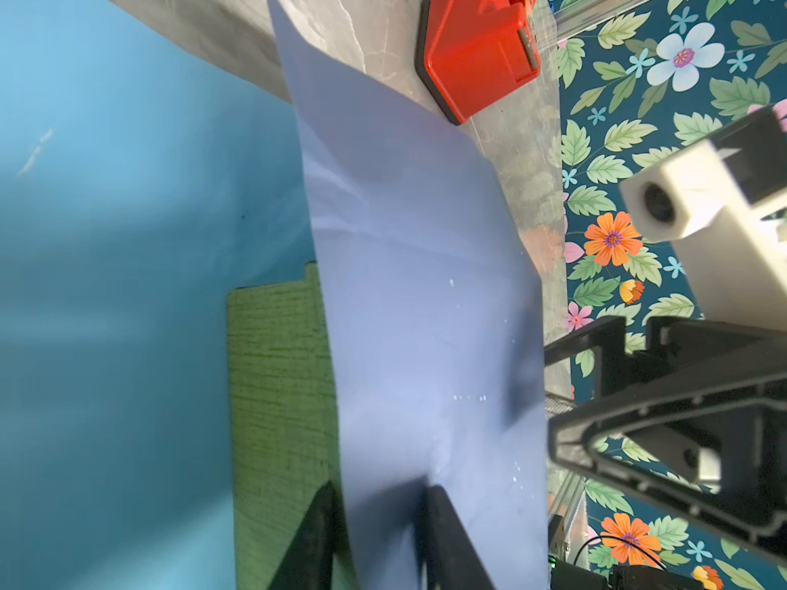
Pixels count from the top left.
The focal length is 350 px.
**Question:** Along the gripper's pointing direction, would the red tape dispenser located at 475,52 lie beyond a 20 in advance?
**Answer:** No

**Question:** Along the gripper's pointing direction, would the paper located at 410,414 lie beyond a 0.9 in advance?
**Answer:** No

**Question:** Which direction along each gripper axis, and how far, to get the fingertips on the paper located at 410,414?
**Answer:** 0.3 in to the right; 0.9 in up; 0.4 in forward

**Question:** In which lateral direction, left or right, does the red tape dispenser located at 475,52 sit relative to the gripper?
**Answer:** right

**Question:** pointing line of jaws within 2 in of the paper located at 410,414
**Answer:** Yes

